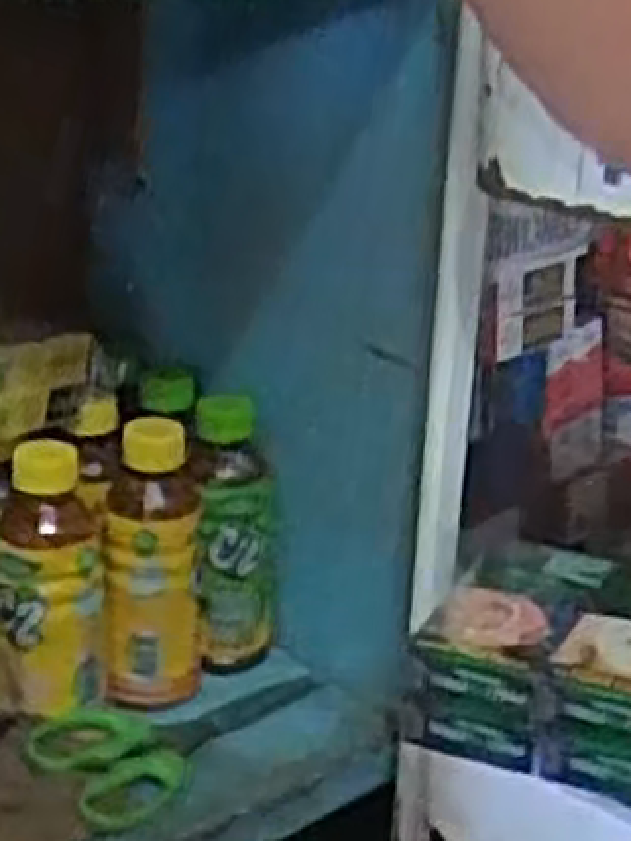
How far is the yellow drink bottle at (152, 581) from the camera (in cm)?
78.0
